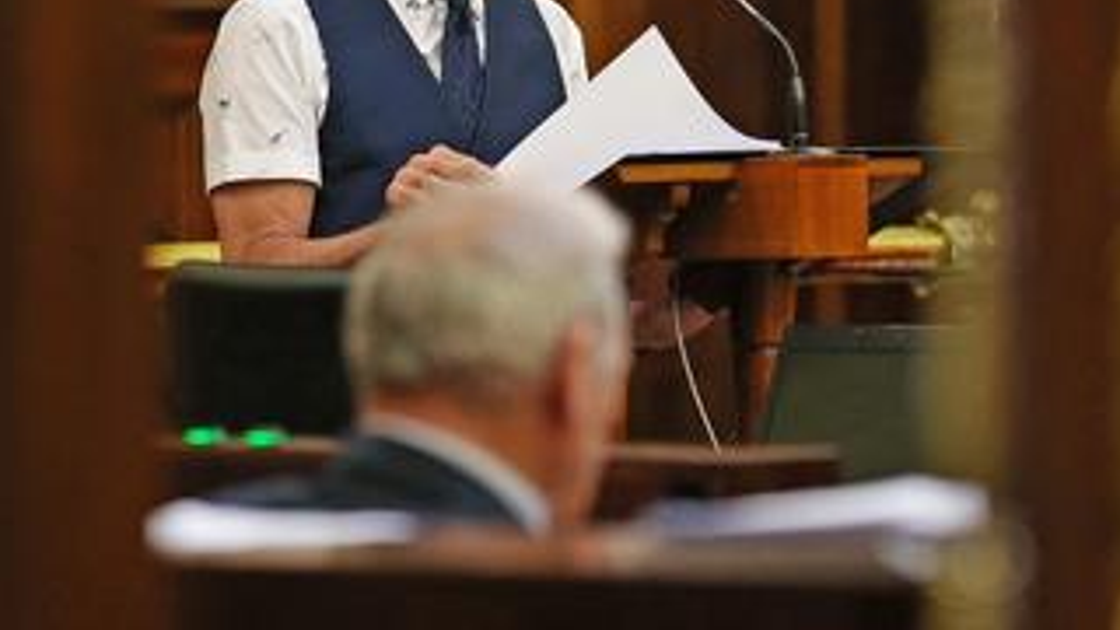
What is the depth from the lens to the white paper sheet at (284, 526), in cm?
474.2
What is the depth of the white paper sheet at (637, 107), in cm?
984.9
